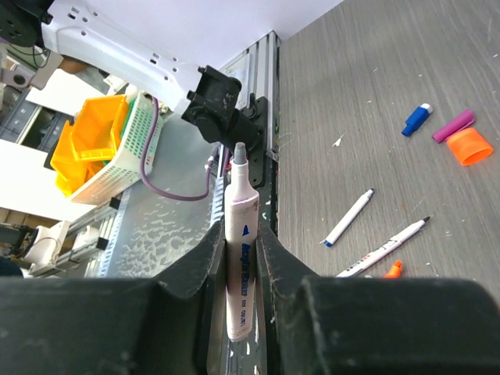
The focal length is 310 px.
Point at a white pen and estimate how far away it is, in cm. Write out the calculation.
Position in the image: (346, 220)
Edges: (326, 245), (372, 189)
Apparent size = sqrt((372 - 326)**2 + (245 - 189)**2) = 72 px
Real size ~ 8.3 cm
Distance = focal length * real size / apparent size = 310 * 8.3 / 72 = 35.7 cm
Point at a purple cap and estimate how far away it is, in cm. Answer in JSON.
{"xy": [466, 119], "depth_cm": 31.1}
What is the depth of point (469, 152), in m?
0.289
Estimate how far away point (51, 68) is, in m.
0.732
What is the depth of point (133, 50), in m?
0.397
